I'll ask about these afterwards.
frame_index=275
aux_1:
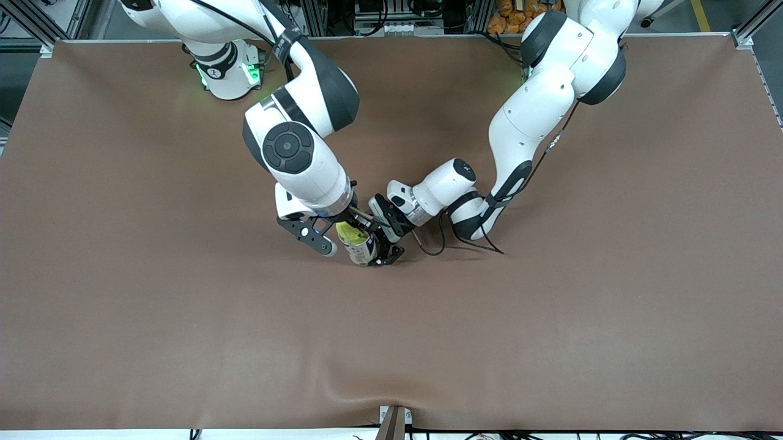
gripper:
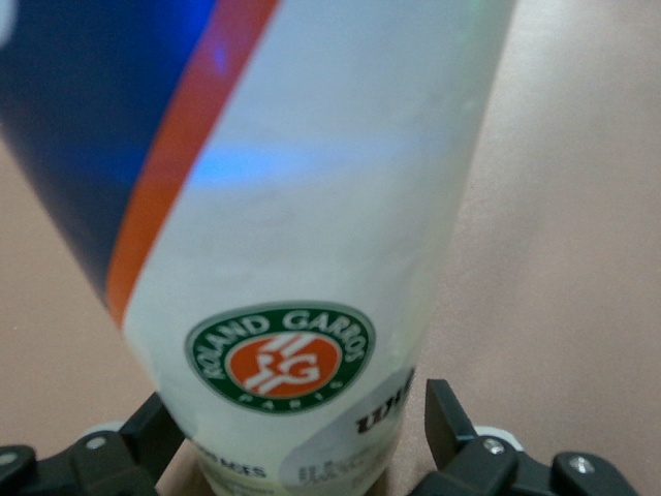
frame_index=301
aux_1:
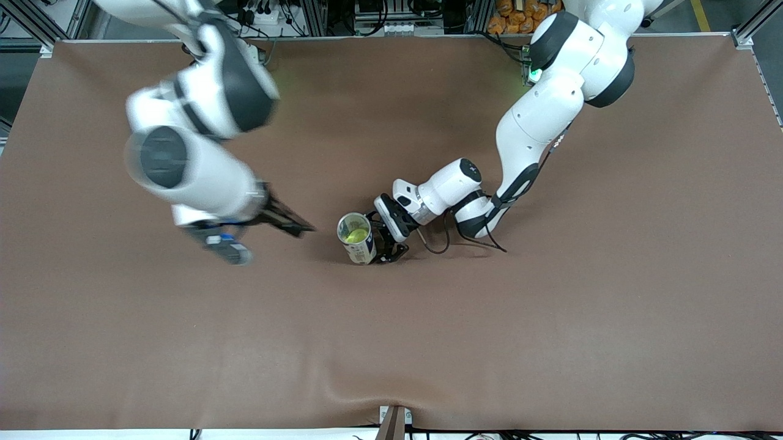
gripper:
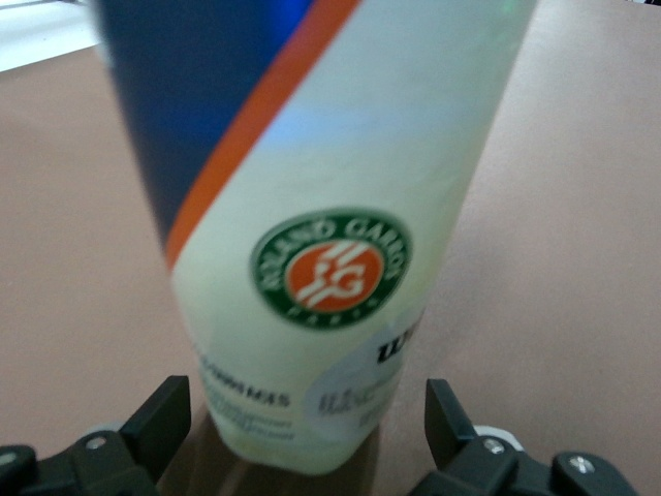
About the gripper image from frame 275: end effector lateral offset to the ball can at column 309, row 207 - Right 0.3 in
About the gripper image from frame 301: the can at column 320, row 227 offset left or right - Right 0.3 in
